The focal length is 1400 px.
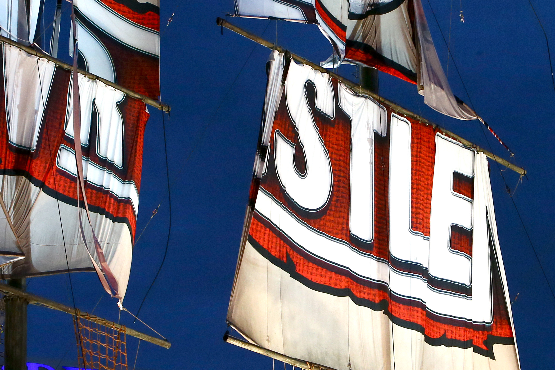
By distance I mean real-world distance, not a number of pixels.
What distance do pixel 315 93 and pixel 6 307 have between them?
636 cm

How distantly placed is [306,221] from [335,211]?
703 millimetres

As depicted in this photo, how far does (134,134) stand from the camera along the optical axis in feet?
79.4

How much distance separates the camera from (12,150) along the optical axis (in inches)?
878

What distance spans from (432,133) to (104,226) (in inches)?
258

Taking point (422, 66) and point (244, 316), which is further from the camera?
point (422, 66)

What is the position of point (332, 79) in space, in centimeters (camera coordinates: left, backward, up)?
(-96, -2455, 186)

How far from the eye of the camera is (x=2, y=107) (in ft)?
73.5

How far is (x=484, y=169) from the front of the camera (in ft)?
86.6

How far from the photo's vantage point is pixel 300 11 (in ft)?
80.4

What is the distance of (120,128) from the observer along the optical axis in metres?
23.9

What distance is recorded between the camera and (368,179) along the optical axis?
24.5 metres

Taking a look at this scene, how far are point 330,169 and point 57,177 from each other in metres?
4.61

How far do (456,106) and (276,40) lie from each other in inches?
155

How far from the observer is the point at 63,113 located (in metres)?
23.1

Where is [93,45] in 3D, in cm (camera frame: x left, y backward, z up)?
(317, -2412, 240)

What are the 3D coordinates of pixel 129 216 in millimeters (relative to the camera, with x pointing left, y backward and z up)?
(2488, -23677, -520)

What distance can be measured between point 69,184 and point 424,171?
6.62 m

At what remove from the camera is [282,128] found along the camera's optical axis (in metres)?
23.4
